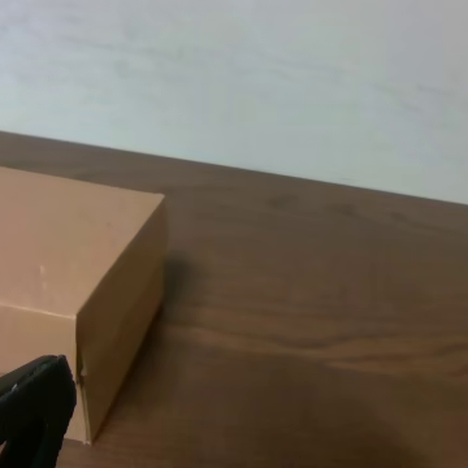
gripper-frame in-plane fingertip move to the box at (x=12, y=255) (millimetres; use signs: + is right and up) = [-136, -30]
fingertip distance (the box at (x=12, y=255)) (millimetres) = 183
